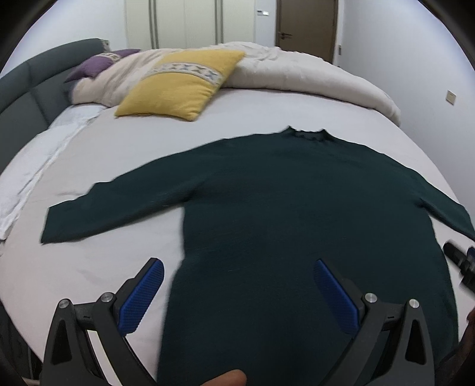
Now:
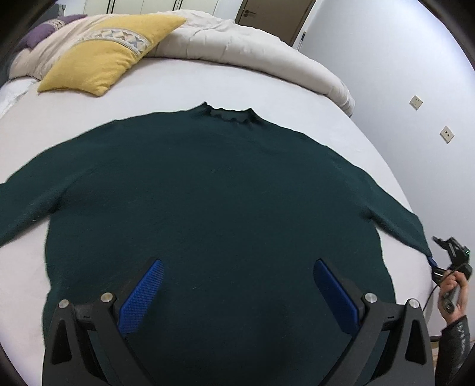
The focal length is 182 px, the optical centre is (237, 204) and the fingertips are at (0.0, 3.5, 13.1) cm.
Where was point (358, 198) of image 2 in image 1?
[412, 192]
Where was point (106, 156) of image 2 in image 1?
[228, 164]
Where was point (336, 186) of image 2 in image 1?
[395, 183]
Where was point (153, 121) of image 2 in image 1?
[254, 140]
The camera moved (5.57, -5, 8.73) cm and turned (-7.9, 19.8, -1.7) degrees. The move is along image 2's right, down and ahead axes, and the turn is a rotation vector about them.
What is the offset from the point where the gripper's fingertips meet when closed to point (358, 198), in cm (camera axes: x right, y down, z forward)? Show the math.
Same point in image 1: (412, 192)
Lens distortion: too large to triangulate
Depth ≈ 27.8 cm
Right of the camera ≈ 22.0 cm
Down from the camera ≈ -1.1 cm
Offset = (right, down, depth) − fingertips = (22.0, -1.1, 27.8) − (0.0, 3.5, 13.1) = (22.0, -4.6, 14.7) cm
Between the fingers? no
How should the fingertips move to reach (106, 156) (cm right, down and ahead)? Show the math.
Same point in image 1: (228, 164)
Lens distortion: too large to triangulate
Depth ≈ 18.9 cm
Right of the camera ≈ -17.6 cm
Down from the camera ≈ -6.4 cm
Offset = (right, down, depth) − fingertips = (-17.6, -6.4, 18.9) − (0.0, 3.5, 13.1) = (-17.6, -9.9, 5.8) cm
Between the fingers? no
